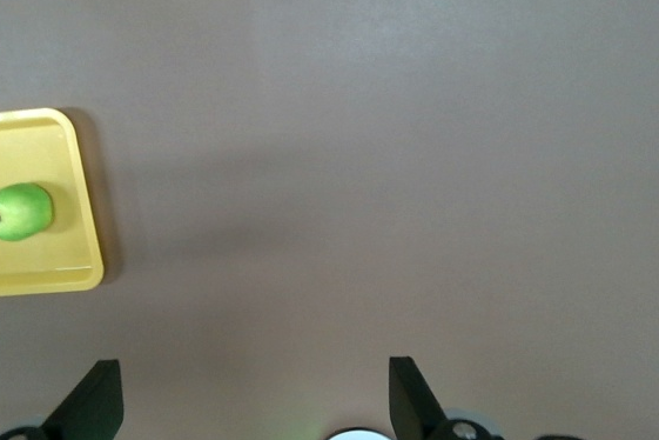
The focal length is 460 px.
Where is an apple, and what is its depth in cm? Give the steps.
Pixel: (17, 211)
Edges: (6, 187), (30, 236)
Size in pixels = sqrt((30 - 6)^2 + (236 - 187)^2) = 55 px
Physical size ≈ 7.2 cm
Distance from the camera = focal length * physical size / size in pixels = 460 * 7.2 / 55 = 60.2 cm
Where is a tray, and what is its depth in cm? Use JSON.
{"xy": [37, 280], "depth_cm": 68.5}
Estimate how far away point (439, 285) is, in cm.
65.7
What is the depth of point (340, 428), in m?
0.735
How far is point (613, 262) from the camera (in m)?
0.630
